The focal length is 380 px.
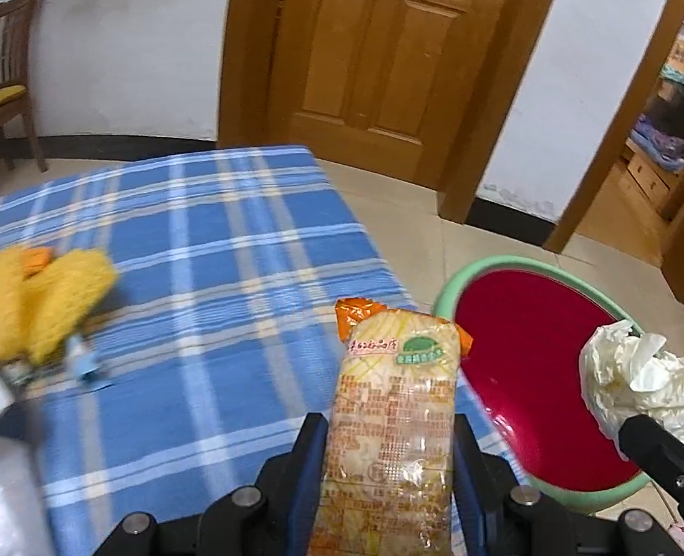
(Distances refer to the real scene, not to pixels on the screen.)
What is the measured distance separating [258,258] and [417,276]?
91.6cm

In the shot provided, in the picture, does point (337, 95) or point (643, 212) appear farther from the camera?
point (643, 212)

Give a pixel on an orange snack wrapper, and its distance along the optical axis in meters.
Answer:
[388,456], 0.096 meters

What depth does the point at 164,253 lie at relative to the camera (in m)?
0.26

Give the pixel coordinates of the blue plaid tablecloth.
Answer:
(207, 262)

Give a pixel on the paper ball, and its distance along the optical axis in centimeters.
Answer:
(645, 382), 11.1 centimeters

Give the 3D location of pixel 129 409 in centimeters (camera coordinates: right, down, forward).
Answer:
(-11.3, 6.4, 17.0)

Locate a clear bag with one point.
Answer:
(15, 512)

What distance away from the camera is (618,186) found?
2.46 metres

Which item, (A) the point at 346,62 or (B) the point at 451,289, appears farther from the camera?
(A) the point at 346,62

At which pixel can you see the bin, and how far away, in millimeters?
(527, 387), 439 millimeters

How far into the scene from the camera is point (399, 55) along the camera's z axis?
1239 millimetres

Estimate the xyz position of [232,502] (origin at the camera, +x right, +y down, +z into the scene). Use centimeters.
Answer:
(-2.5, 4.7, 7.0)

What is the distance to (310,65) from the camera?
52.47 inches

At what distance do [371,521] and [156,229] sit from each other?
0.27 metres

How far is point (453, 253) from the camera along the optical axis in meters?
1.25

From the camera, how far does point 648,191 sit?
2479 mm

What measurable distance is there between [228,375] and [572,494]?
0.23 metres

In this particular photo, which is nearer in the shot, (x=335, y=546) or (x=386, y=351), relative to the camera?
(x=335, y=546)

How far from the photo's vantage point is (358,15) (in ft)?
3.85

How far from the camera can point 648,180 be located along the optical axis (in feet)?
8.28

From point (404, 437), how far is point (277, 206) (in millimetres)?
256
